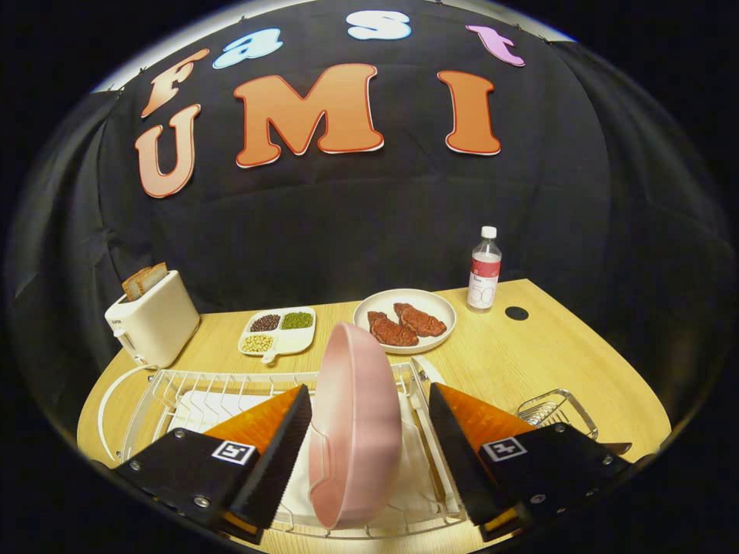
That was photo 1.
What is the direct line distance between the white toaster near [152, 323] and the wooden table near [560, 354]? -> 720 millimetres.
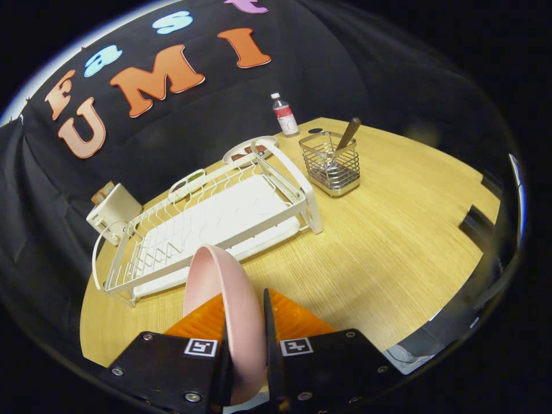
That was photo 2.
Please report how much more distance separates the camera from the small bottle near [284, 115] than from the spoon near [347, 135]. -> 310 millimetres.
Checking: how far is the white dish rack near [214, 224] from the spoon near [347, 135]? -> 300 millimetres.
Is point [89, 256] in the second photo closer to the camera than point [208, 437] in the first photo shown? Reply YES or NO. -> NO.
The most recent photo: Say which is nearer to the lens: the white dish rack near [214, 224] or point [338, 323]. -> Point [338, 323].
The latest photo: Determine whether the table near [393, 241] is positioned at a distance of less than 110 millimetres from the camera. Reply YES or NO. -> NO.
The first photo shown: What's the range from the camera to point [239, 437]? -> 75 millimetres.
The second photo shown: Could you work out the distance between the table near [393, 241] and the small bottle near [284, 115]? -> 531 millimetres.
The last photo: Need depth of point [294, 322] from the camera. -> 88 millimetres.
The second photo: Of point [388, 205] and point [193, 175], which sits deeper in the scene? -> Point [193, 175].
